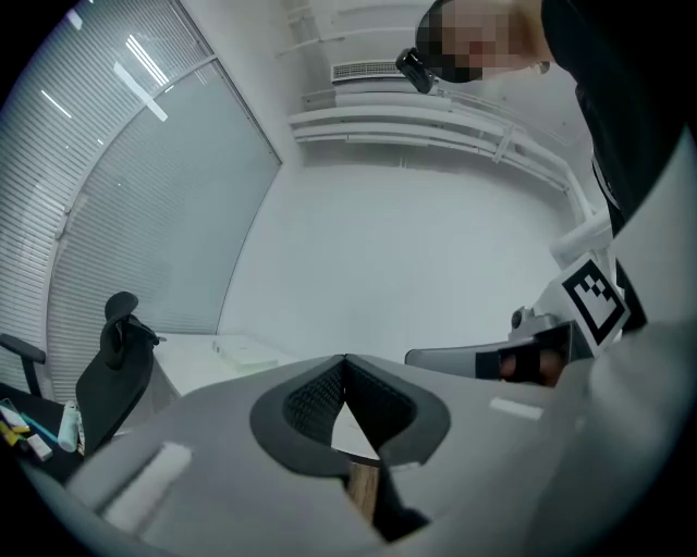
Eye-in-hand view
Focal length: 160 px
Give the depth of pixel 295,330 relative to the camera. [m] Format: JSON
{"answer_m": 1.21}
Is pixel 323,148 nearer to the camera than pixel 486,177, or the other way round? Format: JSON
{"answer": "pixel 486,177"}
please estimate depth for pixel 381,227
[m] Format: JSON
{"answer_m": 1.29}
